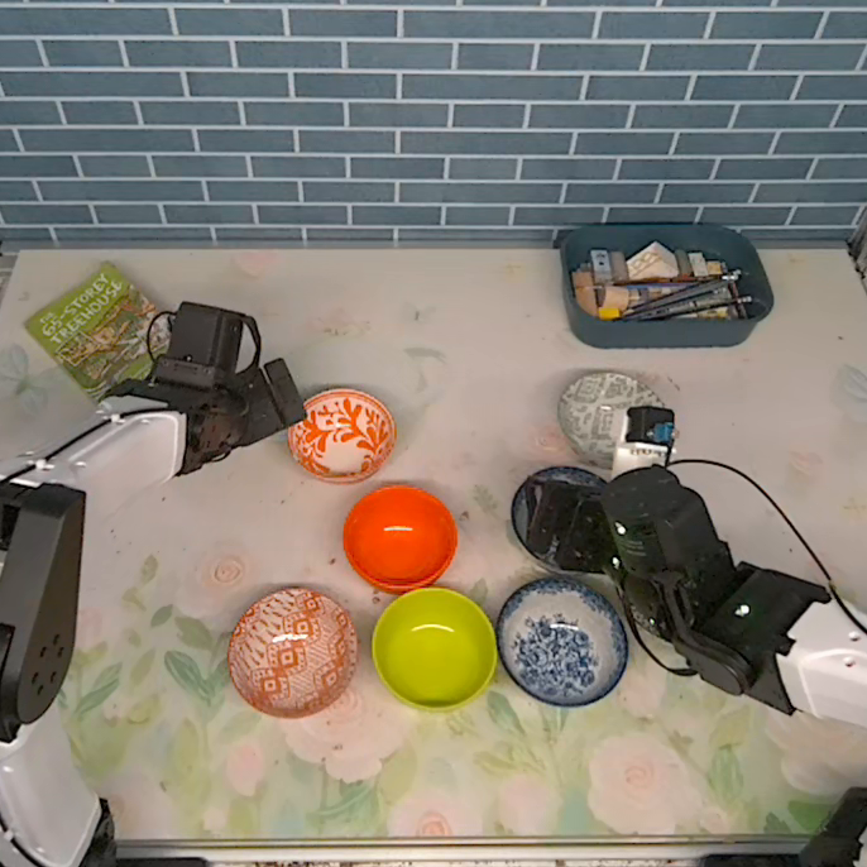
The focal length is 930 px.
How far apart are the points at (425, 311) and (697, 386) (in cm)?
33.8
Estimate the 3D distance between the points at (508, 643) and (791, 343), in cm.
54.8
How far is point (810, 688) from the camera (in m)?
0.575
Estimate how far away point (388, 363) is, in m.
1.111
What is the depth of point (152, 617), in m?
0.910
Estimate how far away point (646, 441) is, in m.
0.746
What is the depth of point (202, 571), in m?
0.944
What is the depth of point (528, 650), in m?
0.880
